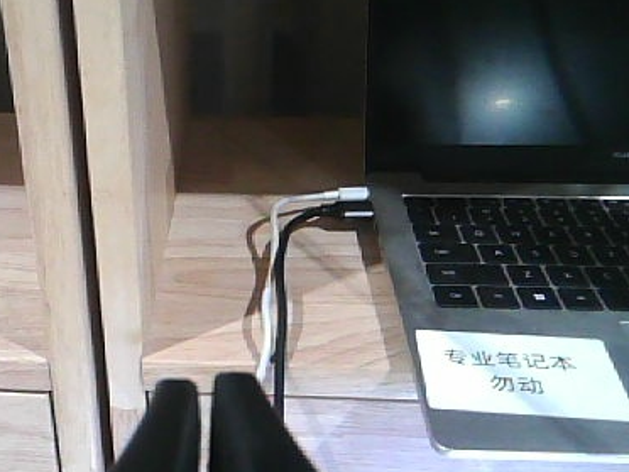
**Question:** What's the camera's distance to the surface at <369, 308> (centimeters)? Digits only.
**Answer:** 41.6

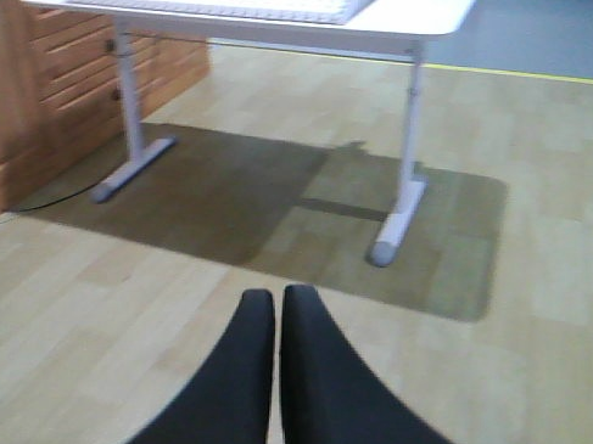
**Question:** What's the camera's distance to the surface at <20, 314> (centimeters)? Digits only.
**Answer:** 147.7

